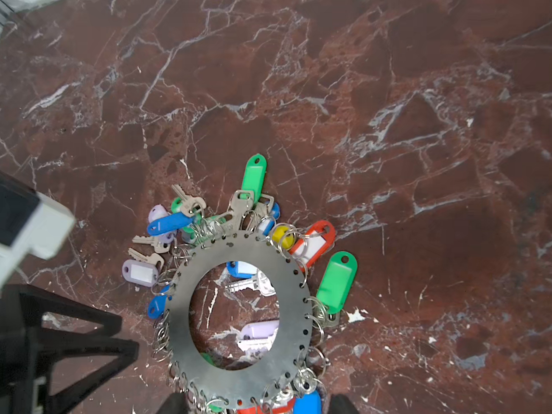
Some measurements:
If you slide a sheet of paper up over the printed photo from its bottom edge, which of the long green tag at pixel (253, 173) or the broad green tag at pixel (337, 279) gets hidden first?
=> The broad green tag.
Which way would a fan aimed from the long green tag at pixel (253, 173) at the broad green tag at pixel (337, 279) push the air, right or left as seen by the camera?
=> Right.
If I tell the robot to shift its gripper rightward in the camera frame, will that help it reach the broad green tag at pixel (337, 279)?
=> Yes.
